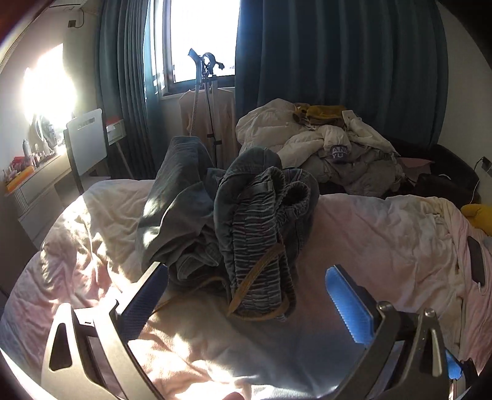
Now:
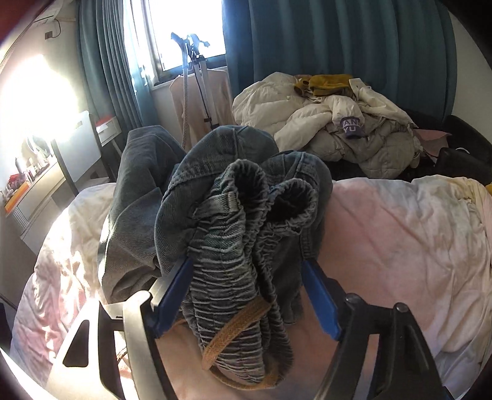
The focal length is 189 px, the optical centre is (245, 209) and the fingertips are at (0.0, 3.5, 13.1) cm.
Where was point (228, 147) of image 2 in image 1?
[260, 159]
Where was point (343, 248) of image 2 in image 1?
[325, 238]
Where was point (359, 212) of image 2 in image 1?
[338, 215]
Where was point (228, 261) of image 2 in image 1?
[264, 217]
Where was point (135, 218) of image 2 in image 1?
[191, 197]
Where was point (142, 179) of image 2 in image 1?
[192, 173]
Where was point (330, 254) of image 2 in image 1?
[315, 242]
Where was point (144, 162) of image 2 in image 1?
[193, 161]
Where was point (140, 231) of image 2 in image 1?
[196, 205]
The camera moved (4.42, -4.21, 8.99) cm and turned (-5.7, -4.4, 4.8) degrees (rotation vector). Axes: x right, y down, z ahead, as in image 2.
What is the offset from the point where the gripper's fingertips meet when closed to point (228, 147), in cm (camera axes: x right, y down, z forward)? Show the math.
Match in image 1: (260, 159)
Lens distortion: small
Corrected for the turn = (260, 159) rotated by (5.7, 4.4, -4.8) degrees = (270, 136)
Parallax in x = 270 − 228 = 42 px
Pixels from centre = 270 − 245 = 25 px
Depth = (focal length × move right − pixels from centre × move ahead) ÷ parallax = (189 × 4.42 − 25 × 8.99) ÷ 42 = (835.38 − 224.75) ÷ 42 = 610.63 ÷ 42 = 14.5 cm
Right of the camera ≈ -1.4 cm
Down from the camera ≈ -4.9 cm
Offset = (right, down, depth) − fingertips = (-1.4, -4.9, 14.5) − (0.0, 3.5, 13.1) = (-1.4, -8.4, 1.4) cm
Would the fingertips close on that exact spot? no
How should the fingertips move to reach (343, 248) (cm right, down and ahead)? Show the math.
Match in image 1: (325, 238)
Lens distortion: noticeable, but triangulation still works here
Corrected for the turn = (325, 238) rotated by (5.7, 4.4, -4.8) degrees = (343, 212)
Parallax in y = 212 − 248 = -36 px
Pixels from centre = 212 − 209 = 3 px
Depth = (focal length × move down − pixels from centre × move ahead) ÷ parallax = (189 × (-4.21) − 3 × 8.99) ÷ (-36) = (-795.69 − 26.97) ÷ (-36) = -822.66 ÷ (-36) = 22.9 cm
Right of the camera ≈ 13.3 cm
Down from the camera ≈ 5.3 cm
Offset = (right, down, depth) − fingertips = (13.3, 5.3, 22.9) − (0.0, 3.5, 13.1) = (13.3, 1.8, 9.8) cm
Would the fingertips close on that exact spot? no
